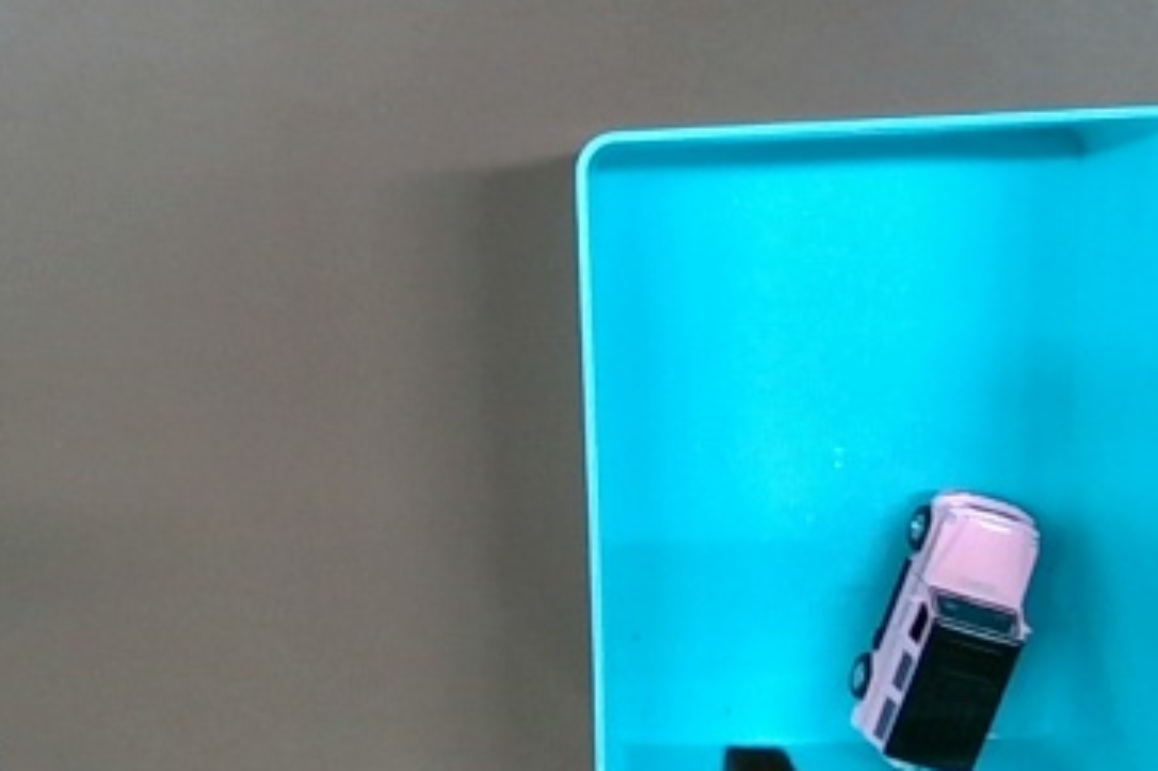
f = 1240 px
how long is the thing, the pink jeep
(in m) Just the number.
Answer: 0.127
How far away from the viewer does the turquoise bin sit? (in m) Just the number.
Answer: 0.571
